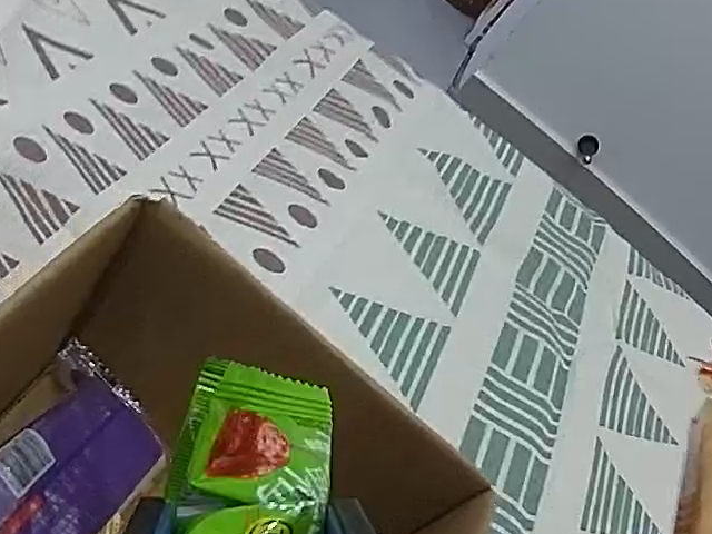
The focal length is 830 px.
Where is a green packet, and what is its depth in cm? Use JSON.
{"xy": [256, 441], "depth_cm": 14.8}
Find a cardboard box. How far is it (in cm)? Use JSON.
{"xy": [145, 289], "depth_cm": 27.0}
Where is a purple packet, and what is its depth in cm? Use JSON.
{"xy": [58, 481], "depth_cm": 23.6}
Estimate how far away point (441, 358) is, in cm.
42.6
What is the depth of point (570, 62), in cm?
139.8
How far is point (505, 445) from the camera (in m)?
0.407
